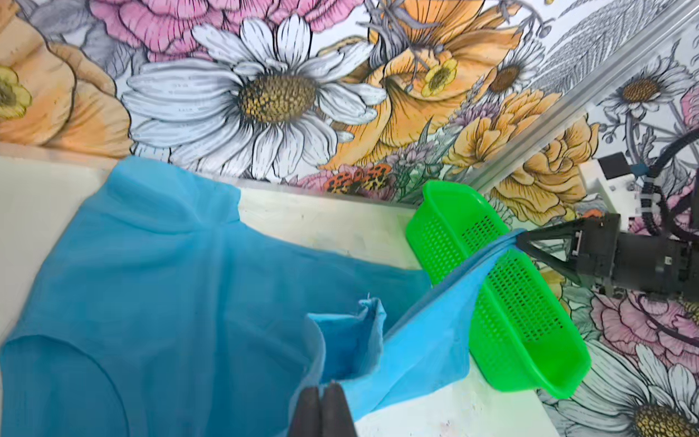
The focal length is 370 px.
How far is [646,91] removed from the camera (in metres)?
0.699

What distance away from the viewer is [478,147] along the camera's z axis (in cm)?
79.2

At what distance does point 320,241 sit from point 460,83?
323 millimetres

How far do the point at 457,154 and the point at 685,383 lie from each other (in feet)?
1.639

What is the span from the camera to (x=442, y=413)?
21.12 inches

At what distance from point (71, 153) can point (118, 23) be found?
0.162 metres

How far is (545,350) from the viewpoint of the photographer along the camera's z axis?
0.763m

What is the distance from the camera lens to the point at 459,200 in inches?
32.89

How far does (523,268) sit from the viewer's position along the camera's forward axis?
31.74 inches

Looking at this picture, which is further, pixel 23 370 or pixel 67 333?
pixel 67 333

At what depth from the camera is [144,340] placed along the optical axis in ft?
1.093

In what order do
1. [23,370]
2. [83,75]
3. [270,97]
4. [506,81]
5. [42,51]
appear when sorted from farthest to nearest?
1. [506,81]
2. [270,97]
3. [83,75]
4. [42,51]
5. [23,370]

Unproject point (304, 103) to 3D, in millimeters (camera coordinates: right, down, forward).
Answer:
(-64, -147, 501)

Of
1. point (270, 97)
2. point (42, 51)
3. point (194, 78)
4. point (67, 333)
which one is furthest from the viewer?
point (270, 97)

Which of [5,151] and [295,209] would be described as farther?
[295,209]

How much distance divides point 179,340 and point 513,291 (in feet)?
2.235

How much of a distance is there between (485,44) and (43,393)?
627 mm

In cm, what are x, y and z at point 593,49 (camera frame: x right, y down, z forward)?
(42.6, -28.0, 67.6)

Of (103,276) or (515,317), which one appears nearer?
(103,276)

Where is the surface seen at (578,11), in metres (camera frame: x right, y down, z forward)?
(0.346, -0.295, 0.580)

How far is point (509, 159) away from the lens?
2.754 feet

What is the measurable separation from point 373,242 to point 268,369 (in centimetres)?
31.2

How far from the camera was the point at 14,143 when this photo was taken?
366mm
